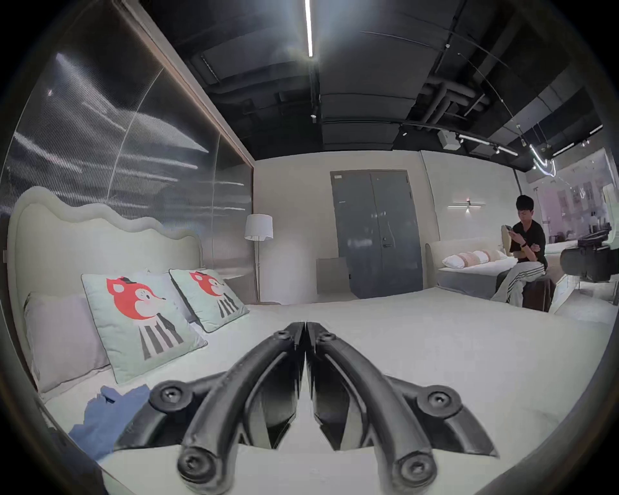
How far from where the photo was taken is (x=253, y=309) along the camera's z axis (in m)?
1.224

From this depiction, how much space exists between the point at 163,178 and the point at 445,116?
5.149m

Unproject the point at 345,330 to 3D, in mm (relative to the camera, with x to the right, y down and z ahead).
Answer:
(156, 363, 739)

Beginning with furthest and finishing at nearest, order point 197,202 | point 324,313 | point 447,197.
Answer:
point 447,197 → point 197,202 → point 324,313

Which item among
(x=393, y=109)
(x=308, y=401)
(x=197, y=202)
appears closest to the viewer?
(x=308, y=401)

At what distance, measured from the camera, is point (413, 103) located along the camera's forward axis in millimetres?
1740

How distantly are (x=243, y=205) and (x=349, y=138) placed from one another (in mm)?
2080

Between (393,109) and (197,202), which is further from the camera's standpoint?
(393,109)

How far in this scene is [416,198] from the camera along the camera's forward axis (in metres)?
2.895

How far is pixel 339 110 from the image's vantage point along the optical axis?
2045 mm

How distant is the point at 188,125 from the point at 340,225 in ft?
8.281

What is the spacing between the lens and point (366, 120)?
220.4 cm

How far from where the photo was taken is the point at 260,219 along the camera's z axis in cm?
222.5

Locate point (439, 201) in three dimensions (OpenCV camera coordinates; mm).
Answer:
(2442, -859, 2826)

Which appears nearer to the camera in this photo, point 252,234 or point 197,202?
point 197,202

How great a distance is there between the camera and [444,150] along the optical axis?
2.940m

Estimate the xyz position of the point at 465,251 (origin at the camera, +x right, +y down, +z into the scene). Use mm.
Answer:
(2718, 70, 2450)

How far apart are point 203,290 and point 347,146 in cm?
316.4

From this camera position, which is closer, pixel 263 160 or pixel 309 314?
pixel 309 314

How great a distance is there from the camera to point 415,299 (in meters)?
1.042

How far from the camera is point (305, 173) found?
3.049 metres

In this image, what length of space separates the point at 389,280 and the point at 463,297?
2044 mm

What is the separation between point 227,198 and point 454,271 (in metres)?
3.264
